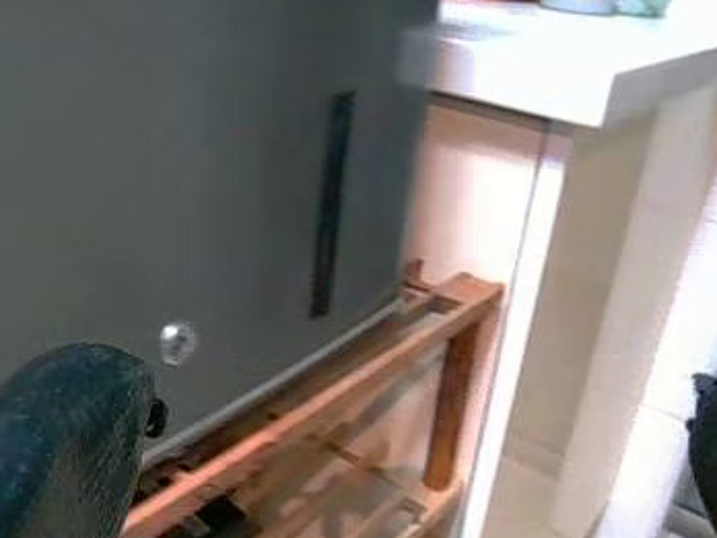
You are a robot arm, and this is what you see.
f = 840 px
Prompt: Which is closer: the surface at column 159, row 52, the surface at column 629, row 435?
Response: surface at column 159, row 52

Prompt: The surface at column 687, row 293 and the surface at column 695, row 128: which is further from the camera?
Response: surface at column 687, row 293

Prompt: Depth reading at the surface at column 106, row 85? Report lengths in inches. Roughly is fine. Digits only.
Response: 11

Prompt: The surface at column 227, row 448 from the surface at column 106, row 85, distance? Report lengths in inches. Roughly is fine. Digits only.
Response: 7

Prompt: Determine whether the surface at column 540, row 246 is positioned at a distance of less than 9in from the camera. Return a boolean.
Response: false

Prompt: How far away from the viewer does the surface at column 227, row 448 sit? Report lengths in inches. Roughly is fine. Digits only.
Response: 16

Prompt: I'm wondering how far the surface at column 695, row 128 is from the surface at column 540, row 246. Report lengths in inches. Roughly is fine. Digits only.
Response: 14

